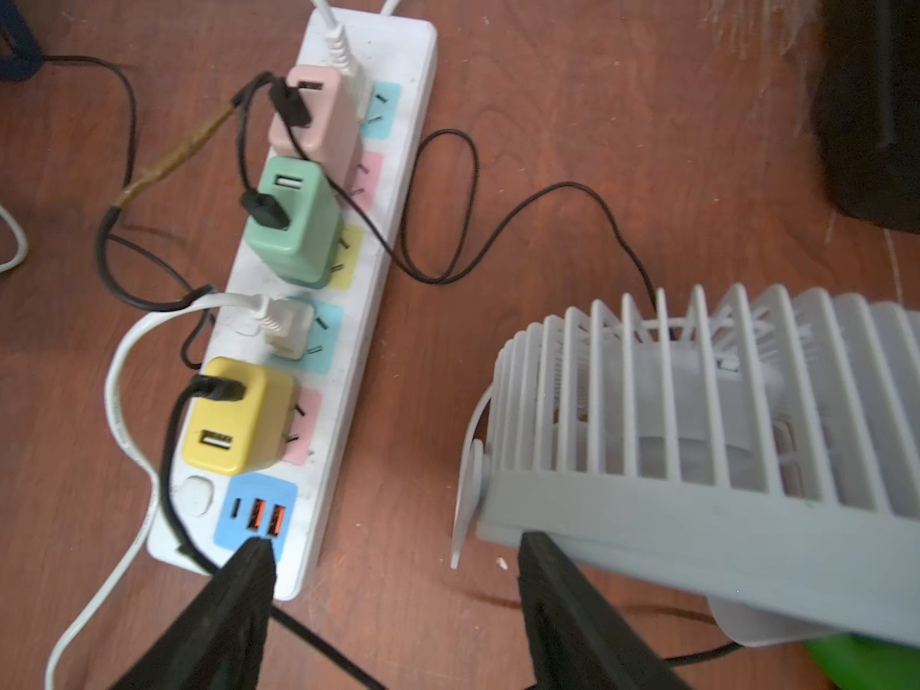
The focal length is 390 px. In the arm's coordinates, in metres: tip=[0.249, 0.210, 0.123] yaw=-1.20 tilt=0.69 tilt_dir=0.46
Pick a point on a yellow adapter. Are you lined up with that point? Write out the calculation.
Yellow adapter: pixel (235, 439)
Where the gripper would land if lowered straight down: (421, 495)
Gap right in the image ≈ -0.067 m
Gap up in the image ≈ 0.027 m
Image right, in the arm's axes = (cos(yaw), sin(yaw)) = (cos(-1.20), sin(-1.20)) = (0.362, -0.932)
Image up, in the arm's axes = (-sin(yaw), cos(yaw)) = (0.932, 0.362)
Move = gap right × image right + gap up × image up = -0.067 × (0.362, -0.932) + 0.027 × (0.932, 0.362) = (0.001, 0.072) m
Target = tip + move = (0.249, 0.210) + (0.001, 0.072) = (0.250, 0.282) m
Length of the move = √(0.001² + 0.072²) = 0.072 m
Lined up (within 0.02 m)? 0.072 ≥ 0.02, so no
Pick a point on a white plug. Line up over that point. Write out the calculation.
White plug: pixel (285, 317)
Where the gripper would land if lowered straight down: (421, 495)
Gap right in the image ≈ -0.059 m
Gap up in the image ≈ 0.077 m
Image right, in the arm's axes = (cos(yaw), sin(yaw)) = (cos(-1.20), sin(-1.20)) = (0.362, -0.932)
Image up, in the arm's axes = (-sin(yaw), cos(yaw)) = (0.932, 0.362)
Move = gap right × image right + gap up × image up = -0.059 × (0.362, -0.932) + 0.077 × (0.932, 0.362) = (0.050, 0.083) m
Target = tip + move = (0.249, 0.210) + (0.050, 0.083) = (0.299, 0.293) m
Length of the move = √(0.050² + 0.083²) = 0.097 m
Lined up to begin with (within 0.02 m)? 0.097 ≥ 0.02, so no
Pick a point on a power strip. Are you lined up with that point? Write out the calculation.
Power strip: pixel (392, 41)
Where the gripper would land if lowered straight down: (421, 495)
Gap right in the image ≈ -0.017 m
Gap up in the image ≈ 0.238 m
Image right, in the arm's axes = (cos(yaw), sin(yaw)) = (cos(-1.20), sin(-1.20)) = (0.362, -0.932)
Image up, in the arm's axes = (-sin(yaw), cos(yaw)) = (0.932, 0.362)
Move = gap right × image right + gap up × image up = -0.017 × (0.362, -0.932) + 0.238 × (0.932, 0.362) = (0.216, 0.102) m
Target = tip + move = (0.249, 0.210) + (0.216, 0.102) = (0.465, 0.312) m
Length of the move = √(0.216² + 0.102²) = 0.239 m
Lined up (within 0.02 m)? 0.239 ≥ 0.02, so no
